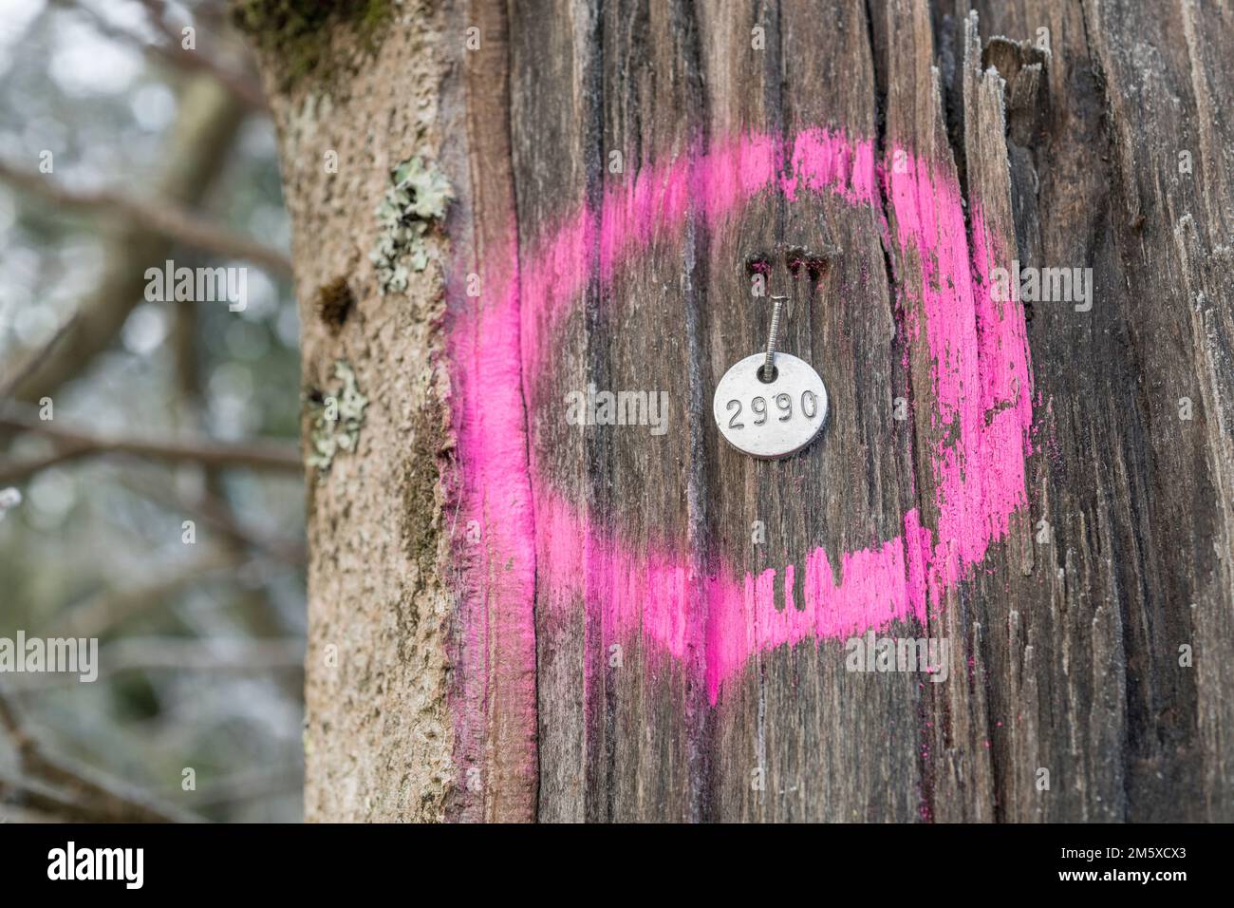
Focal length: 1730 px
The round metal tag at <770, 406> and the spot at <1029, 584>: distance (cm)?
The direct distance between the round metal tag at <770, 406> and the spot at <1029, 584> works out to 8.2 centimeters.
What's the distance from my viewpoint to the round metal tag at <770, 406> (cm)?
From the lens, the round metal tag at <770, 406> is about 46.2 centimeters away.
Find the distance between the spot at <1029, 584> and the camera. [cm]
The range from the camera to the spot at <1029, 584> is 44.8 centimeters.
